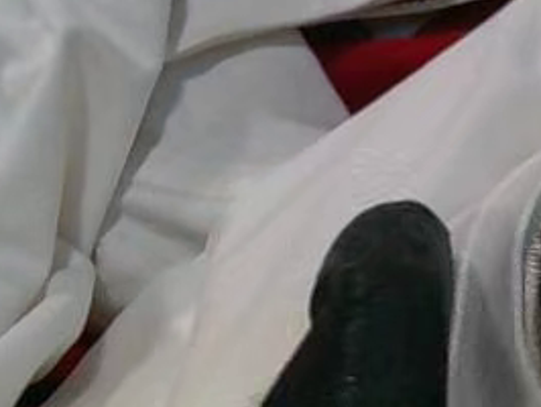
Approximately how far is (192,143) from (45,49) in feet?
0.11

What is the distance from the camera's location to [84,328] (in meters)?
0.18

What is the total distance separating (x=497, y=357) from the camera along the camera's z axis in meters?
0.09

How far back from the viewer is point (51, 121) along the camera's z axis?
0.18 metres

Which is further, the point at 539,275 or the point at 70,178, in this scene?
the point at 70,178

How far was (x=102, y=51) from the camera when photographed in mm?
176

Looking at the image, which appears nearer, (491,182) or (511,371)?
(511,371)

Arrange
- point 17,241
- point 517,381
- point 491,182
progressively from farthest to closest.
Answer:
1. point 17,241
2. point 491,182
3. point 517,381

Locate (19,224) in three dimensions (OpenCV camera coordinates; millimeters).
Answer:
(-47, 4, 170)

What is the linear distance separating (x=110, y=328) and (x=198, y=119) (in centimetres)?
4.6

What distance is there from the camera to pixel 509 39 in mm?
147

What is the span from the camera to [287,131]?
0.576 feet

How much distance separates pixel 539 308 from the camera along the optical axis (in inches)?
3.58

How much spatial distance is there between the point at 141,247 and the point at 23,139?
0.03m

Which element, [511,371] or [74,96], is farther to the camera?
[74,96]

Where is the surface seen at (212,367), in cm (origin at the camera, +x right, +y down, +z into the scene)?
(-0.9, 2.7, 14.2)

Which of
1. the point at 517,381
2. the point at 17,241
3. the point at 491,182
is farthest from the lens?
the point at 17,241

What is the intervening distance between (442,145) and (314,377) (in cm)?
7.9

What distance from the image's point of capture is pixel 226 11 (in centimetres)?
17.6

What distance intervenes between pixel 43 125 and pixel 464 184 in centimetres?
8.9

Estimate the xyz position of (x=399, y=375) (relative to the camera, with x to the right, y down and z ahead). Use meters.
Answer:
(0.010, 0.014, 0.065)

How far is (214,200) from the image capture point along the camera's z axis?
17.6cm

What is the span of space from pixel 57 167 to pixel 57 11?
0.03 meters
